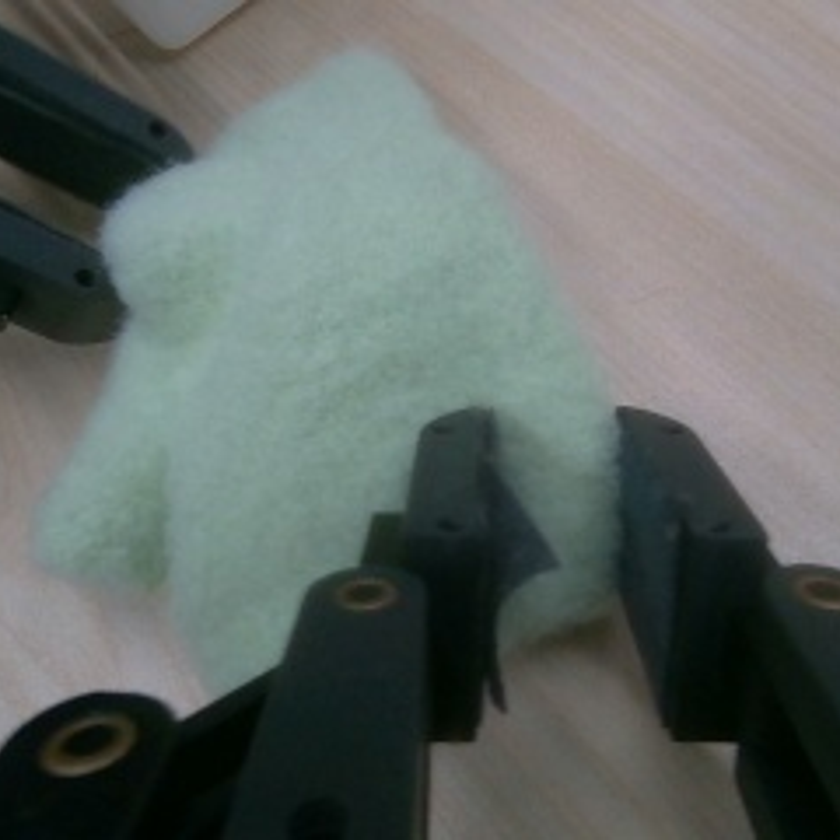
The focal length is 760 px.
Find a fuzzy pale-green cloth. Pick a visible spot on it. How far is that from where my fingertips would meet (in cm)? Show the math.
Where the fingertips would meet: pixel (538, 464), depth ≈ 11.2 cm
Fuzzy pale-green cloth: pixel (348, 309), depth ≈ 9.2 cm
Forward = object depth − fingertip depth = 9.2 − 11.2 = -2.0 cm
Right of the fingertips ≈ -2.5 cm
Down from the fingertips ≈ -2.0 cm
Total distance = √(forward² + right² + down²) = √((-2.0)² + (-2.5)² + (-2.0)²) = 3.8 cm
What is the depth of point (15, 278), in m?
0.127
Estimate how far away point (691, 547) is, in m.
0.071
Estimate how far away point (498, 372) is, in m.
0.091
